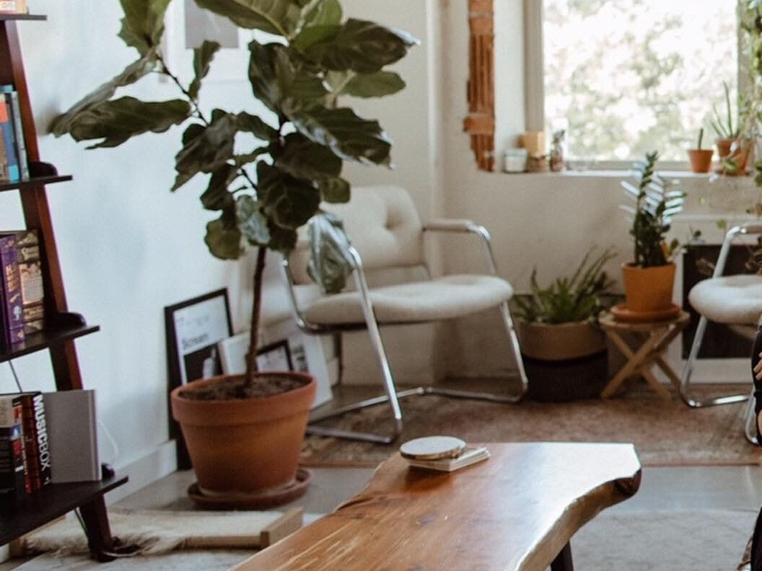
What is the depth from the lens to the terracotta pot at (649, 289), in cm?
522.7
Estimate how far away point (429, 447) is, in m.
2.719
